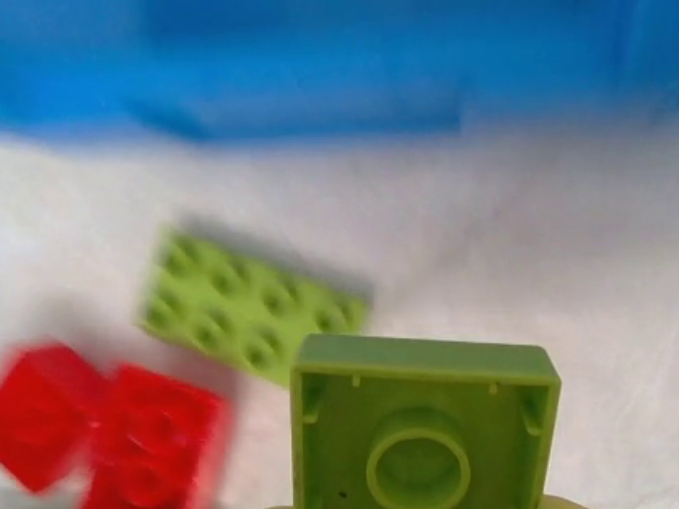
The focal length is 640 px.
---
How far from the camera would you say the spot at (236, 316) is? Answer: The spot at (236, 316) sits about 18.8 centimetres away.
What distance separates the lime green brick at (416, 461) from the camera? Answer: Close to 8.0 centimetres.
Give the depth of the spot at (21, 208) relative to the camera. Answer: About 21.4 centimetres.
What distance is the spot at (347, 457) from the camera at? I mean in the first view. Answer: Approximately 8.1 centimetres.
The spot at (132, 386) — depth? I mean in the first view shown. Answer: Depth: 18.0 centimetres.
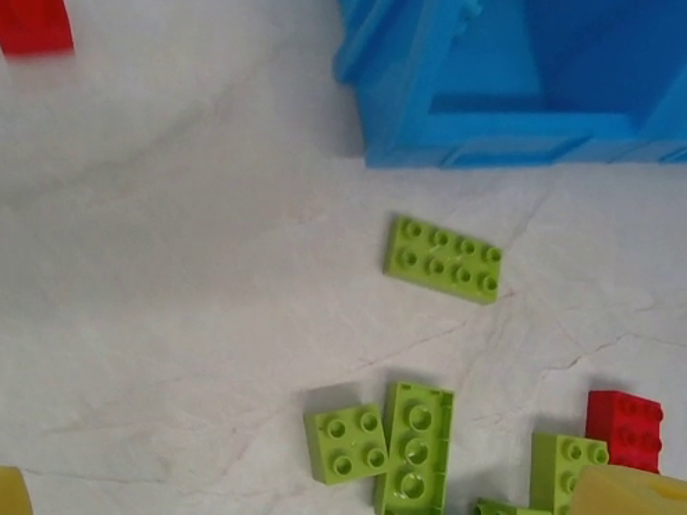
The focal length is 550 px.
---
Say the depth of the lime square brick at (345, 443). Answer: 24.2 centimetres from the camera.
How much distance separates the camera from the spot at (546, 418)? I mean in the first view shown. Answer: Maybe 7.3 centimetres.
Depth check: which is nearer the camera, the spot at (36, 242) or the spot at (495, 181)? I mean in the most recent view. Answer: The spot at (36, 242) is nearer the lens.
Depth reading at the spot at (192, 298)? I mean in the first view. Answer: Depth: 19.1 centimetres.
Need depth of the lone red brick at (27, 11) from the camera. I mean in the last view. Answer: I'd say 23.6 centimetres.
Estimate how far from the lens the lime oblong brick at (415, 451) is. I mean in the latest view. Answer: Approximately 26.7 centimetres.
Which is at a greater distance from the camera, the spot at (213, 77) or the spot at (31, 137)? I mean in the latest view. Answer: The spot at (213, 77).
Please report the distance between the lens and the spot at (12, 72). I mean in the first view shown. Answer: That's 14.9 centimetres.
